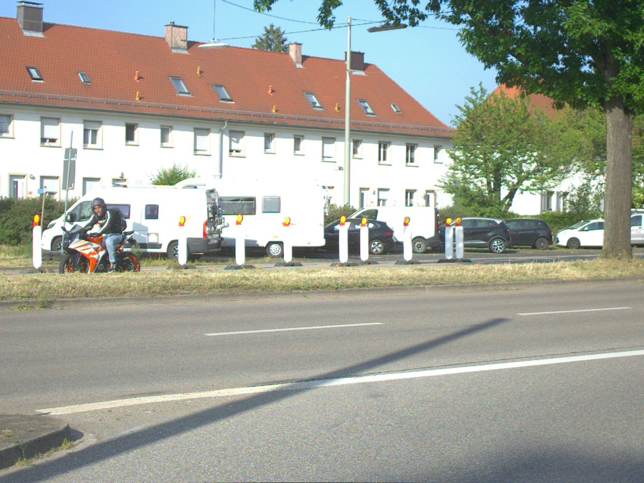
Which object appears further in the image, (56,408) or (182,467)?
(56,408)

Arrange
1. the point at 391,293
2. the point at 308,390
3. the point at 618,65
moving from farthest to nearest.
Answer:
the point at 618,65
the point at 391,293
the point at 308,390

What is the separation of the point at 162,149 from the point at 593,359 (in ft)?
191

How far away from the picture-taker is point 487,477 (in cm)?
830

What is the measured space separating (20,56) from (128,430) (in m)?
61.4

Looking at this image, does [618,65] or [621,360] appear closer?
[621,360]

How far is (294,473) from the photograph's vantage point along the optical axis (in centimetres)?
825

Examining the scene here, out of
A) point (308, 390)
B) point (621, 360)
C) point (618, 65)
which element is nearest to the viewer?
point (308, 390)

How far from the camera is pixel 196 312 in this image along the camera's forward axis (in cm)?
1945

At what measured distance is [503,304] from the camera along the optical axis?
22841mm

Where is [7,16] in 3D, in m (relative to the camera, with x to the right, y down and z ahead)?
(-16.04, -11.42, 70.09)

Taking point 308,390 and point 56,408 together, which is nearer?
point 56,408

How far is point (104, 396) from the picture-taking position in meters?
11.1

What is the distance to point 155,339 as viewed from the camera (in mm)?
15523

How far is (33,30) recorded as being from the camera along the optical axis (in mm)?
70618

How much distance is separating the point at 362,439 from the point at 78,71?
2476 inches

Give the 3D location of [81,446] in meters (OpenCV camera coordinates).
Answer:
(-1.55, 1.31, 8.85)

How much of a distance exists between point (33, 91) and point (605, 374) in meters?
56.2

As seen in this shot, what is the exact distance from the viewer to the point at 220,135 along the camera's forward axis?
7498cm

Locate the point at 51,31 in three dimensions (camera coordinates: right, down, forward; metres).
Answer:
(-14.01, -10.81, 71.21)

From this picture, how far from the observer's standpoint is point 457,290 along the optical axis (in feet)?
81.1

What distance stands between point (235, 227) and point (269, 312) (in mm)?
26628

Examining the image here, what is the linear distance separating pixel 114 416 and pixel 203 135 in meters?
64.5
